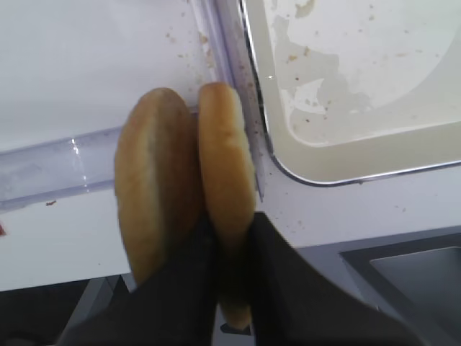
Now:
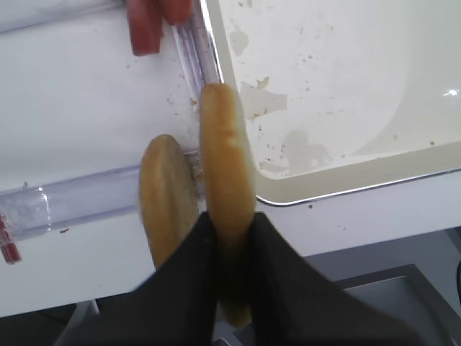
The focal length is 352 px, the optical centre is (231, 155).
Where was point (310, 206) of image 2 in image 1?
[361, 184]
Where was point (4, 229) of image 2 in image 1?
out of view
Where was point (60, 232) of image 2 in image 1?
[46, 204]
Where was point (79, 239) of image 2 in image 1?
[69, 214]
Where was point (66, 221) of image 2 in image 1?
[50, 193]
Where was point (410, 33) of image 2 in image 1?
out of view
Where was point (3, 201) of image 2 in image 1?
out of view
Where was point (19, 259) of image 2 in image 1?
[3, 233]
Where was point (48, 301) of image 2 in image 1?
[42, 279]
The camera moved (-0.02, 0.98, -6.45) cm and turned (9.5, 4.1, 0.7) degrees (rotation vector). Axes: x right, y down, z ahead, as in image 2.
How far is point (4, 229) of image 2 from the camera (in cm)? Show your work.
Same point in image 1: out of view, so can't triangulate
Depth by eye ≈ 26.2 cm
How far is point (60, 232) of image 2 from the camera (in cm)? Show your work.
Same point in image 1: (46, 204)
Lens distortion: small
Without the rotation = (46, 204) rotated by (-9.5, -4.1, -0.7) degrees = (5, 272)
Parallax in x = 5 - 60 = -55 px
Pixels from centre = 5 - 231 = -226 px
Depth = (focal length * move right - pixels from centre * move ahead) / parallax = (352 * (-0.02) - (-226) * (-6.45)) / (-55) = (-7.04 - 1457.7) / (-55) = -1464.74 / (-55) = 26.6 cm
